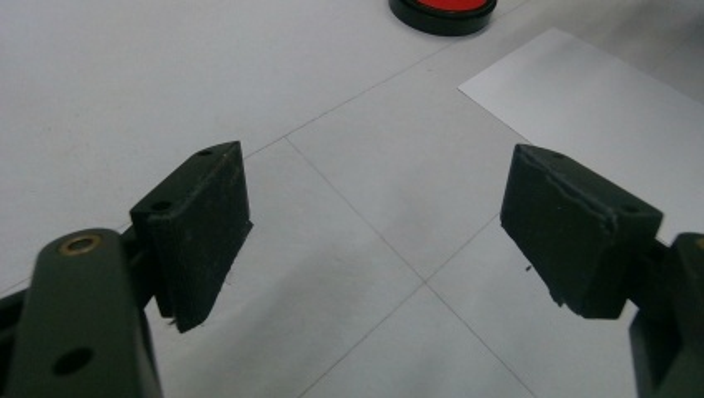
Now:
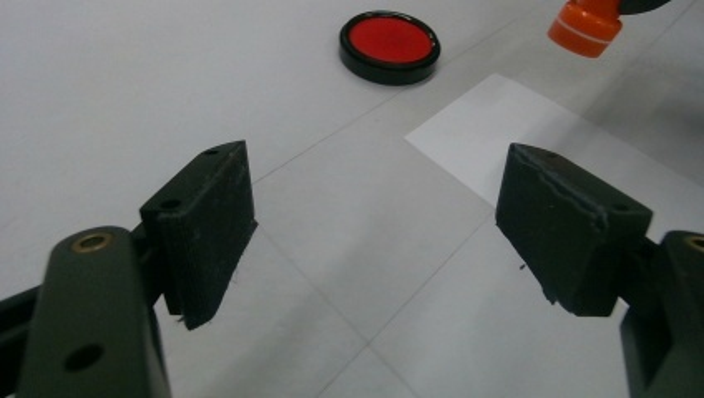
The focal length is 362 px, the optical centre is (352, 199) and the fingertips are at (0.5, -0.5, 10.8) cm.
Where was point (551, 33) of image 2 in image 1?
out of view
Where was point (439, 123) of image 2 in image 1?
[495, 74]
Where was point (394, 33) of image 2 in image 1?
out of view
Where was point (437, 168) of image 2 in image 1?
[493, 118]
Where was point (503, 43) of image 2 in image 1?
out of view
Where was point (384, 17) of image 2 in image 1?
out of view
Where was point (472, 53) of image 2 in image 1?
[530, 5]
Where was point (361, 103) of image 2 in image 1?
[412, 53]
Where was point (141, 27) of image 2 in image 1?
out of view
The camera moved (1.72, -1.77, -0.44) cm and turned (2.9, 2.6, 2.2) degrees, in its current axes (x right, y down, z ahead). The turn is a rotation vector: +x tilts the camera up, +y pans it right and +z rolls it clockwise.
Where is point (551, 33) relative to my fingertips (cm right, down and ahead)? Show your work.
Match in image 1: out of view, so can't triangulate
Depth ~ 16.5 cm
Right of the camera ~ 9.2 cm
Down from the camera ~ -7.7 cm
From the fingertips = (right, down, depth) - fingertips = (9.2, -7.7, 16.5) - (0.5, -0.5, 10.8) = (8.7, -7.2, 5.7) cm
Between the fingers? no
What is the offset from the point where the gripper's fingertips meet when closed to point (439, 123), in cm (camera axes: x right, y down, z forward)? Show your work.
Match in image 1: (495, 74)
Lens distortion: small
Corrected for the turn = (495, 74) rotated by (-2.9, -2.6, -2.2) degrees = (470, 91)
Shift in y = 91 - 123 = -32 px
Pixels from centre = 91 - 199 = -108 px
Depth = (focal length * move down - pixels from centre * move ahead) / shift = (362 * (-1.77) - (-108) * (-0.44)) / (-32) = (-640.74 - 47.52) / (-32) = -688.26 / (-32) = 21.5 cm
Right of the camera = (x - centre x) * depth / focal length = (439 - 352) * 21.5 / 362 = 5.2 cm
Down from the camera = (y - centre y) * depth / focal length = (123 - 199) * 21.5 / 362 = -4.5 cm
From the fingertips = (right, down, depth) - fingertips = (5.2, -4.5, 21.5) - (0.5, -0.5, 10.8) = (4.7, -4.0, 10.7) cm
Between the fingers? no
